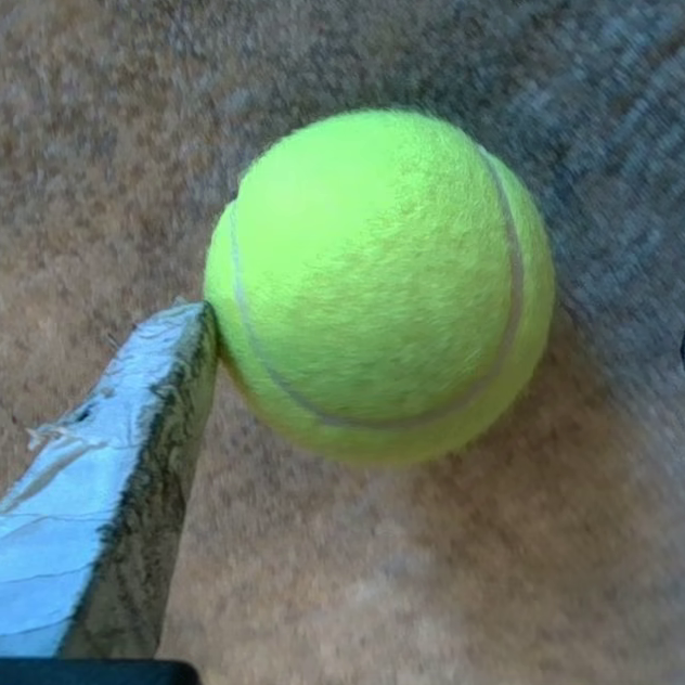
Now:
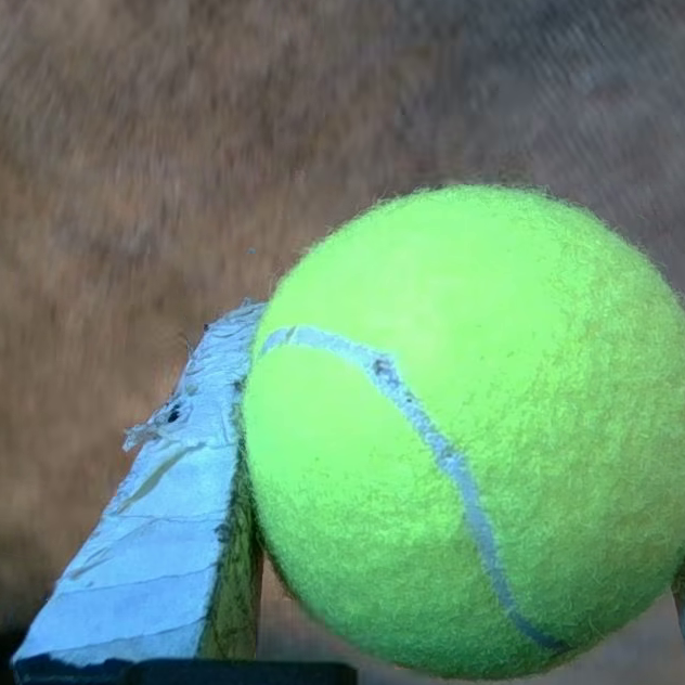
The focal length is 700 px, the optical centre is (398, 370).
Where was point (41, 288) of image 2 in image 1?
hidden
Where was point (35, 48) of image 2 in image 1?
out of view
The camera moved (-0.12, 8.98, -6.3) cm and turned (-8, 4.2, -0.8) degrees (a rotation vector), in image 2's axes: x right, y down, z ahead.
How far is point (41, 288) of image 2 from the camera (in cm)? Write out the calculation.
Match in image 1: hidden, so can't triangulate
Depth ≈ 31.1 cm
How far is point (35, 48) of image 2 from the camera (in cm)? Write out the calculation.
Match in image 1: out of view, so can't triangulate
Depth ≈ 25.1 cm
